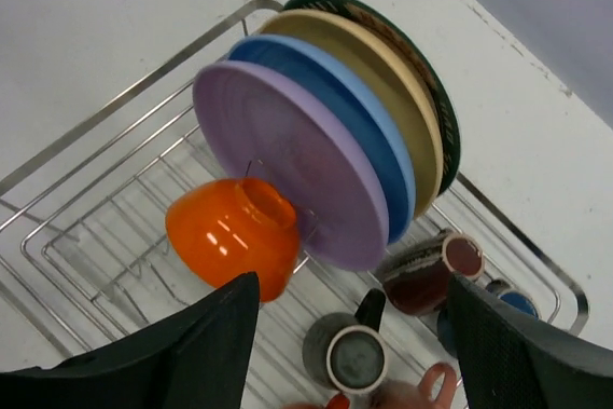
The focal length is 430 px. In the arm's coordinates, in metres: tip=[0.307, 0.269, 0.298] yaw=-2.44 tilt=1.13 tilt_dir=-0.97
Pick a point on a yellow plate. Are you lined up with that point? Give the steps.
Yellow plate: at (348, 41)
Where the gripper would land if lowered vertically: (295, 302)
Gap right in the picture ≈ 0.017 m
Gap up in the picture ≈ 0.160 m
Picture right, in the arm's axes = (cos(yaw), sin(yaw)) = (cos(-2.44), sin(-2.44)) = (-0.764, -0.645)
Picture up, in the arm's axes = (-sin(yaw), cos(yaw)) = (0.645, -0.764)
Move = gap right × picture right + gap up × picture up = 0.017 × (-0.764, -0.645) + 0.160 × (0.645, -0.764) = (0.090, -0.133) m
New position = tip + move = (0.307, 0.269) + (0.090, -0.133) = (0.397, 0.136) m
Distance to move = √(0.090² + (-0.133)²) = 0.161 m
Lined up (within 0.02 m)? 0.161 ≥ 0.02, so no
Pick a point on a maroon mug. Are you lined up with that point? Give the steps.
Maroon mug: at (415, 275)
Where the gripper would land if lowered vertically: (295, 302)
Gap right in the picture ≈ 0.096 m
Gap up in the picture ≈ 0.019 m
Picture right, in the arm's axes = (cos(yaw), sin(yaw)) = (cos(-2.44), sin(-2.44)) = (-0.764, -0.645)
Picture up, in the arm's axes = (-sin(yaw), cos(yaw)) = (0.645, -0.764)
Move = gap right × picture right + gap up × picture up = 0.096 × (-0.764, -0.645) + 0.019 × (0.645, -0.764) = (-0.061, -0.076) m
New position = tip + move = (0.307, 0.269) + (-0.061, -0.076) = (0.246, 0.193) m
Distance to move = √((-0.061)² + (-0.076)²) = 0.097 m
Lined up (within 0.02 m)? 0.097 ≥ 0.02, so no
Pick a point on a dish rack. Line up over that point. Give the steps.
Dish rack: at (92, 272)
Where the gripper would land if lowered vertically: (295, 302)
Gap right in the picture ≈ -0.189 m
Gap up in the picture ≈ 0.025 m
Picture right, in the arm's axes = (cos(yaw), sin(yaw)) = (cos(-2.44), sin(-2.44)) = (-0.764, -0.645)
Picture up, in the arm's axes = (-sin(yaw), cos(yaw)) = (0.645, -0.764)
Move = gap right × picture right + gap up × picture up = -0.189 × (-0.764, -0.645) + 0.025 × (0.645, -0.764) = (0.161, 0.103) m
New position = tip + move = (0.307, 0.269) + (0.161, 0.103) = (0.468, 0.372) m
Distance to move = √(0.161² + 0.103²) = 0.191 m
Already lined up (within 0.02 m)? 0.191 ≥ 0.02, so no
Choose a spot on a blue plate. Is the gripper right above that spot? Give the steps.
Blue plate: at (293, 57)
Where the gripper would land if lowered vertically: (295, 302)
Gap right in the picture ≈ -0.019 m
Gap up in the picture ≈ 0.147 m
Picture right, in the arm's axes = (cos(yaw), sin(yaw)) = (cos(-2.44), sin(-2.44)) = (-0.764, -0.645)
Picture up, in the arm's axes = (-sin(yaw), cos(yaw)) = (0.645, -0.764)
Move = gap right × picture right + gap up × picture up = -0.019 × (-0.764, -0.645) + 0.147 × (0.645, -0.764) = (0.109, -0.100) m
New position = tip + move = (0.307, 0.269) + (0.109, -0.100) = (0.416, 0.169) m
Distance to move = √(0.109² + (-0.100)²) = 0.148 m
Lined up (within 0.02 m)? 0.148 ≥ 0.02, so no
